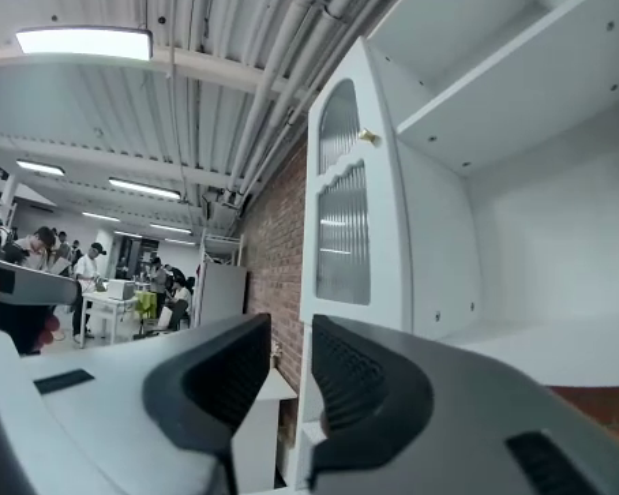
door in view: Yes.
